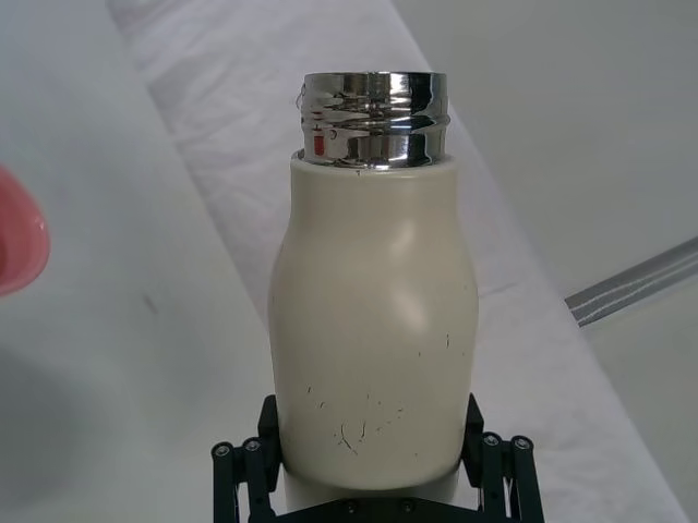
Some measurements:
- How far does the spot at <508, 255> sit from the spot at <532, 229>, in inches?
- 10.1 inches
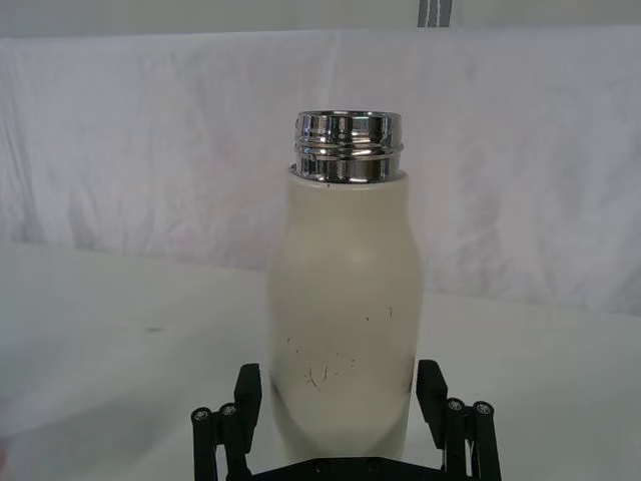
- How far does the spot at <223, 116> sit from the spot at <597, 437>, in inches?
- 20.9 inches
